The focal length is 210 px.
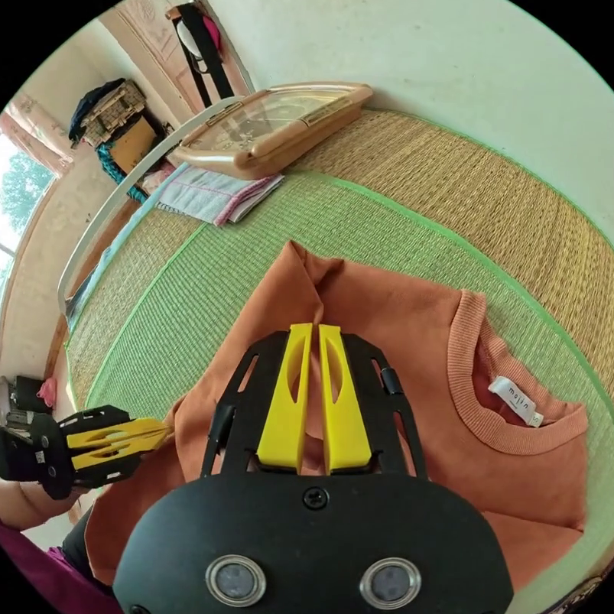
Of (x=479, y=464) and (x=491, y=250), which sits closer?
(x=479, y=464)

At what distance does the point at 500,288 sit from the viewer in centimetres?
17.3

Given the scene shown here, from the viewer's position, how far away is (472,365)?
15.2cm

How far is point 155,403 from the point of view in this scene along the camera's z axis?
0.253 metres

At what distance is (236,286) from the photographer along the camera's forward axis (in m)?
0.269

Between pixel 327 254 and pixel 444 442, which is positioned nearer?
pixel 444 442

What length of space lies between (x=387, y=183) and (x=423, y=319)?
20.1 cm

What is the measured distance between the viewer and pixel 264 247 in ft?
0.906

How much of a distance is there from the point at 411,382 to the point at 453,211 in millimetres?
217

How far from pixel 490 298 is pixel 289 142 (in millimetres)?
355

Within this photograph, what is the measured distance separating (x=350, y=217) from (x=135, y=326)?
40.4 cm

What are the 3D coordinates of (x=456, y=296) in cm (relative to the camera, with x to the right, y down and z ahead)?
(13.5, -1.3, 16.7)

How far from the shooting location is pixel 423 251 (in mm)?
212

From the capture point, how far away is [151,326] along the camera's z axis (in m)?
0.307

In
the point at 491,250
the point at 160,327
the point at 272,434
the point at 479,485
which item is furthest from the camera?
the point at 160,327

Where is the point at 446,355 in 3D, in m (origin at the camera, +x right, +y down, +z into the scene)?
(0.125, 0.041, 0.163)

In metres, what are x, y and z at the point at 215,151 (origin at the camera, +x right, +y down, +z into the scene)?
(-0.166, -0.285, 0.314)

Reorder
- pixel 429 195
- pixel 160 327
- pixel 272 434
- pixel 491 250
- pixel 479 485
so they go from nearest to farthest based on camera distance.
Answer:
pixel 272 434 < pixel 479 485 < pixel 491 250 < pixel 429 195 < pixel 160 327

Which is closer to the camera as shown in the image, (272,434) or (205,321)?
(272,434)

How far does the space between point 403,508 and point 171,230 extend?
50.5 cm

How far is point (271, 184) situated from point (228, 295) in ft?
0.627

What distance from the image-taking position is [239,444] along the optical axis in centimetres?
5.7

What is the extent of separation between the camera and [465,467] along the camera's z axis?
12.0 cm
